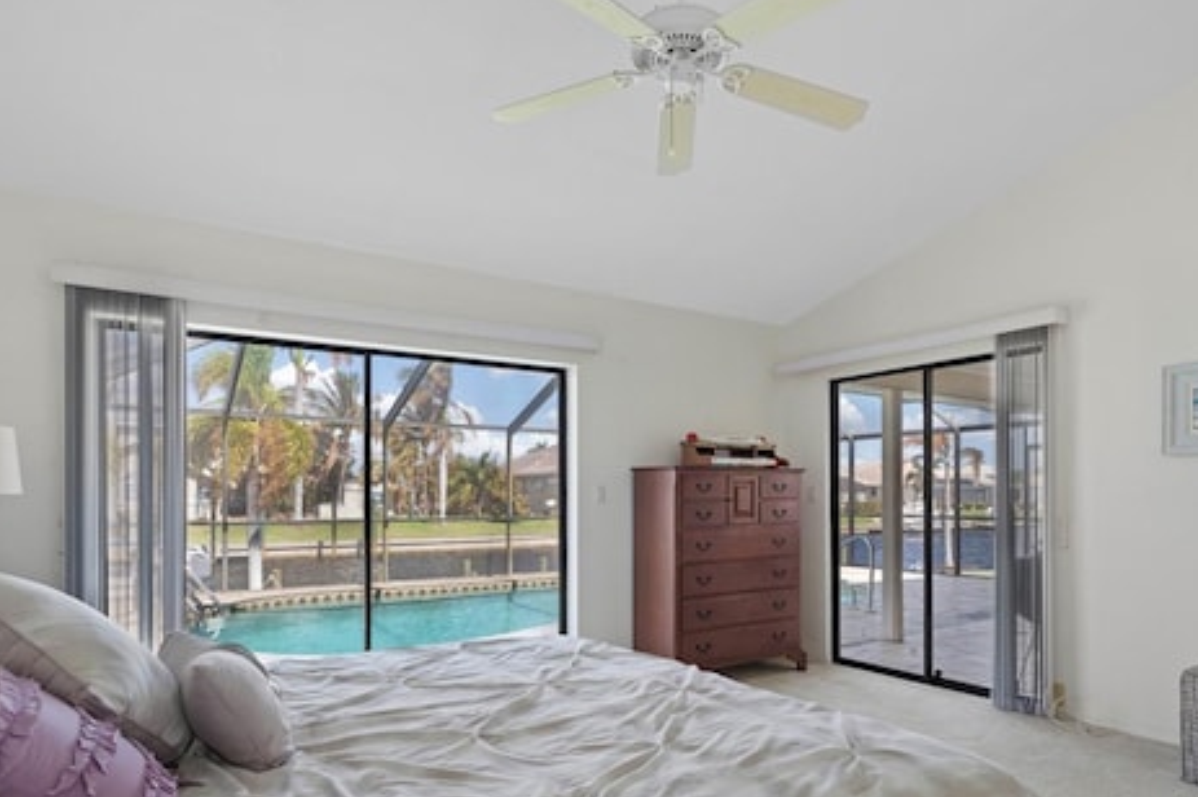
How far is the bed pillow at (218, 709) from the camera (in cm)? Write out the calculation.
Endpoints: (198, 636), (255, 770)
True size ≈ 28.2 cm
Size in the image = sqrt((255 - 198)^2 + (770 - 636)^2) = 146 px
Focal length ≈ 760 px
Distance from the camera = focal length * true size / size in the image = 760 * 28.2 / 146 = 146.8 cm
